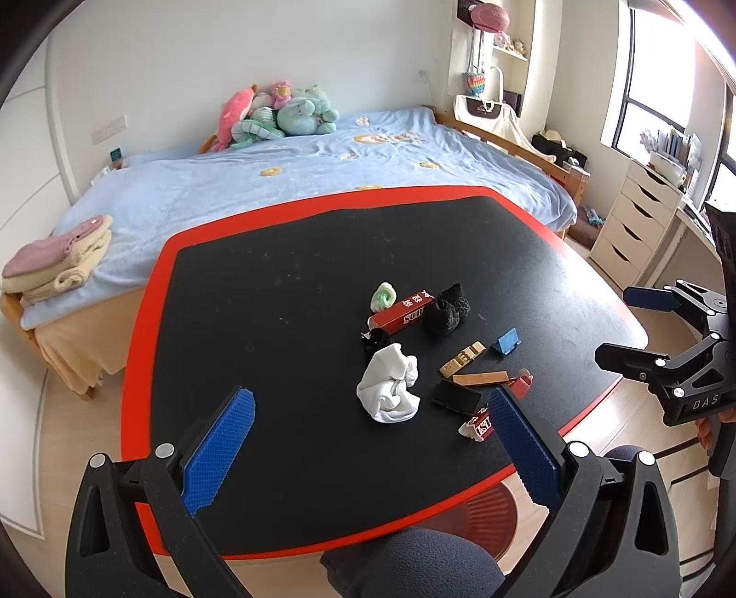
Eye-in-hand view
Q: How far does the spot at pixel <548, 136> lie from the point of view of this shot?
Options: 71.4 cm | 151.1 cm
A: 151.1 cm
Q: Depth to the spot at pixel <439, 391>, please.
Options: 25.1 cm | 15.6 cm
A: 25.1 cm
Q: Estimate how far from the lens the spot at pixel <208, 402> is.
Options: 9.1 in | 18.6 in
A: 9.1 in
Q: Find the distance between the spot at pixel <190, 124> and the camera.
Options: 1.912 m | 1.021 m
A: 1.021 m
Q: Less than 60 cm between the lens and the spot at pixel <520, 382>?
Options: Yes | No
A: Yes
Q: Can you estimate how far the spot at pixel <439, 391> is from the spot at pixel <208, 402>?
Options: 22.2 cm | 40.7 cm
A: 22.2 cm
